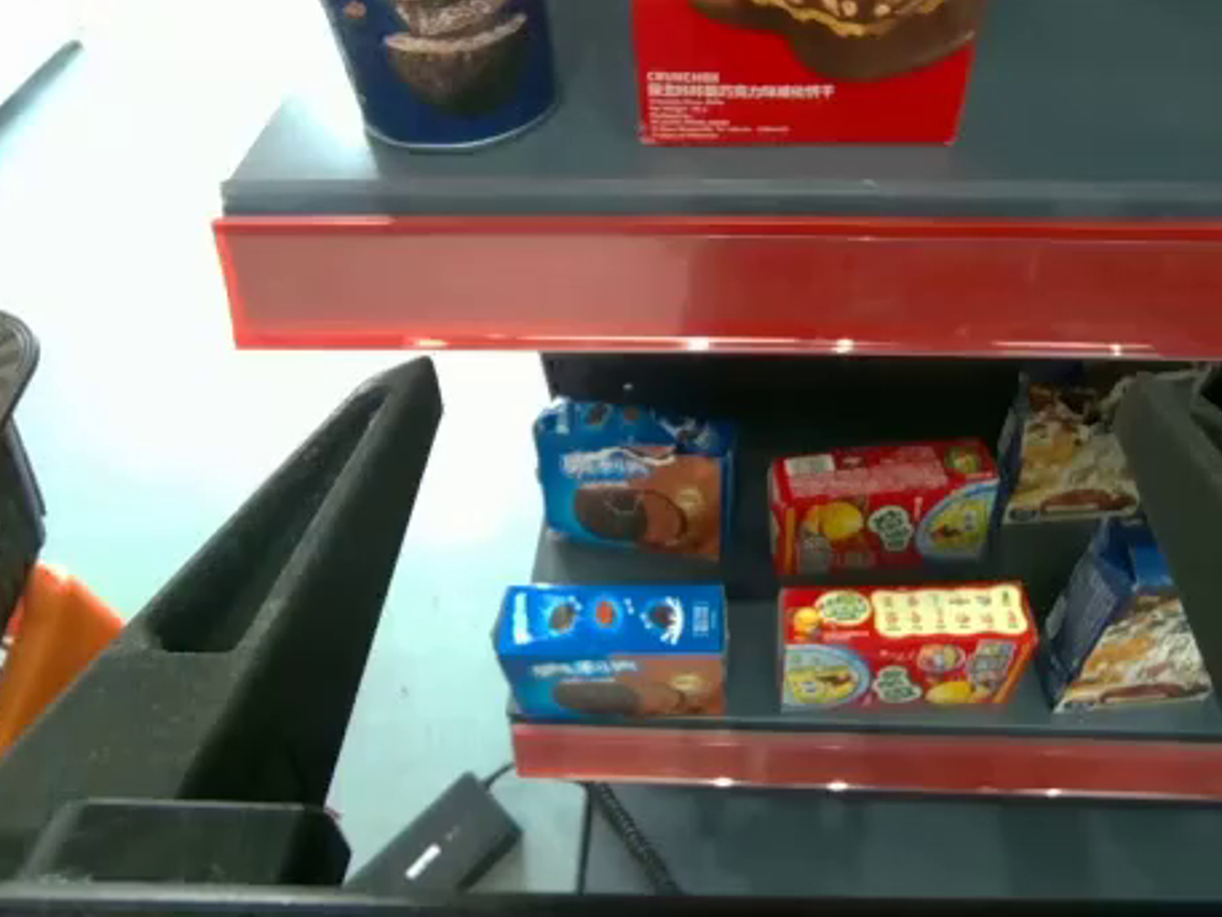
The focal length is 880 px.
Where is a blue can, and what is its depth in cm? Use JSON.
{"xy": [437, 17], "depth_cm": 24.6}
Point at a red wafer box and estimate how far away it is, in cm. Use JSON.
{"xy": [806, 49], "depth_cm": 24.8}
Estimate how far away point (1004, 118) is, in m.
0.28
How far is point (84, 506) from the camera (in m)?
1.40
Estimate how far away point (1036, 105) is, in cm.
28.4
